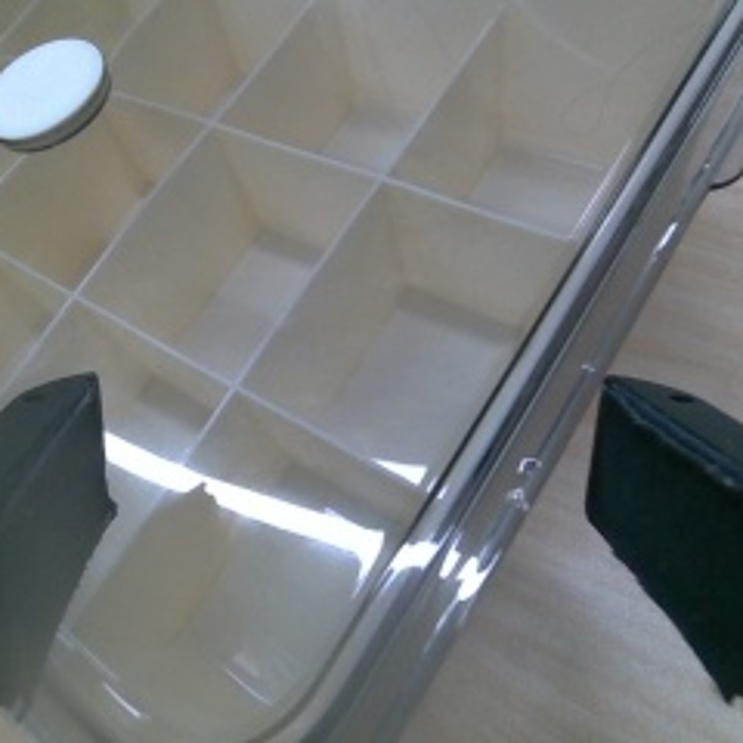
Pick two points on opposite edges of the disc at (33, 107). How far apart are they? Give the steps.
Actual span ≈ 3.4 cm
Opposite edges: (0, 141), (94, 47)
Span in the image = sqrt((94 - 0)^2 + (141 - 47)^2) = 133 px
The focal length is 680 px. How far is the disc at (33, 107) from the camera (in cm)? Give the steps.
Distance from the camera = focal length * actual span / span in the image = 680 * 3.4 / 133 = 17.4 cm
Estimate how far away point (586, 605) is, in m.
0.156
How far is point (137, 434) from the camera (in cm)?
20.9
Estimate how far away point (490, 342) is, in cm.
18.8
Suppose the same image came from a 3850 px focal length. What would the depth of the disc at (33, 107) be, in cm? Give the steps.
Distance from the camera = focal length * actual span / span in the image = 3850 * 3.4 / 133 = 98.4 cm
